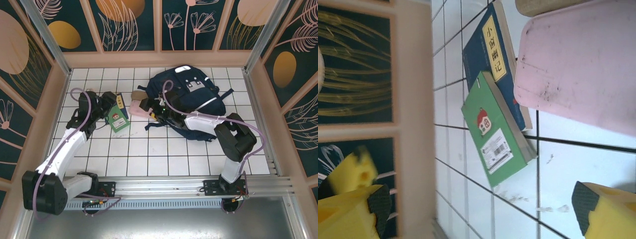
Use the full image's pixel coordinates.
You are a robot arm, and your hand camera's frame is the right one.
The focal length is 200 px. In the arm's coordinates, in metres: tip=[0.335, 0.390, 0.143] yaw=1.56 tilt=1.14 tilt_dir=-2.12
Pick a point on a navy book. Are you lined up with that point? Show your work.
Navy book: at (489, 64)
Going straight down, the gripper lands at: (624, 165)
Error right in the image ≈ -0.166 m
Error up in the image ≈ 0.124 m
Image right, in the arm's axes = (cos(yaw), sin(yaw)) = (cos(1.56), sin(1.56)) = (0.011, 1.000)
Image up, in the arm's axes = (-sin(yaw), cos(yaw)) = (-1.000, 0.011)
Move = error right · image right + error up · image up = -0.166 · (0.011, 1.000) + 0.124 · (-1.000, 0.011) = (-0.126, -0.165) m
Goal = tip + move = (0.335, 0.390) + (-0.126, -0.165) = (0.209, 0.225) m
Length of the move = √((-0.126)² + (-0.165)²) = 0.208 m
Lined up (within 0.02 m)? 0.208 ≥ 0.02, so no
